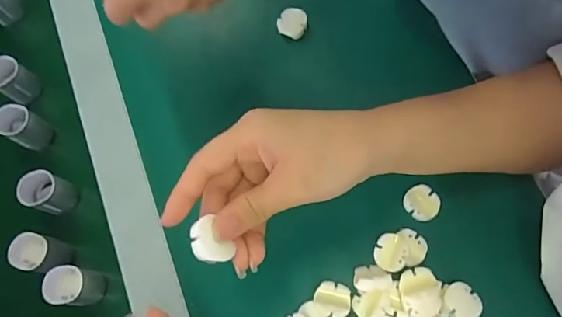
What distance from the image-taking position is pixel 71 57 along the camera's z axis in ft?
1.48

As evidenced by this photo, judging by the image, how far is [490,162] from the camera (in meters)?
0.31

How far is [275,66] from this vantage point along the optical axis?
0.44 m

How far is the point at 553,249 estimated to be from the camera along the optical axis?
297 mm

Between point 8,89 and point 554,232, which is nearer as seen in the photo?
point 554,232

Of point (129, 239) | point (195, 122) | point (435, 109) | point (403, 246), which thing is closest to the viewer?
point (435, 109)

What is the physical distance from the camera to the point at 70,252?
15.65 inches

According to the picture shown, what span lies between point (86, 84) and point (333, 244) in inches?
10.95

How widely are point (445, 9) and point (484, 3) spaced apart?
0.04m

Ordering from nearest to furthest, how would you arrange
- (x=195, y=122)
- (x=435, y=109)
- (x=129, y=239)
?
(x=435, y=109) < (x=129, y=239) < (x=195, y=122)

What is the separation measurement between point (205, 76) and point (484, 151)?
0.841 feet

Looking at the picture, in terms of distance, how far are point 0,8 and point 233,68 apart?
0.781 feet

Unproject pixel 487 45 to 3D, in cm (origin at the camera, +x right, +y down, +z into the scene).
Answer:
(17.3, -9.4, 37.1)

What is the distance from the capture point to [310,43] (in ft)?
1.42

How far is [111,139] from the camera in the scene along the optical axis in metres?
0.44

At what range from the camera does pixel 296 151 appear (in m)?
0.25

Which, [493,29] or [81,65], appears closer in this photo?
[493,29]

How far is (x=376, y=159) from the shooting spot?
268mm

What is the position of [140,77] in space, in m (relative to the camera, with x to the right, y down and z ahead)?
(-0.127, -0.073, 0.430)

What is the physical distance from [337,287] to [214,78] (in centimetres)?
22.4

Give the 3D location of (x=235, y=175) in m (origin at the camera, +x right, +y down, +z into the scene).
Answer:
(-0.027, 0.011, 0.279)

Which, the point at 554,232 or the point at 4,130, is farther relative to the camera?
the point at 4,130

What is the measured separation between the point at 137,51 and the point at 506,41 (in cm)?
32.1
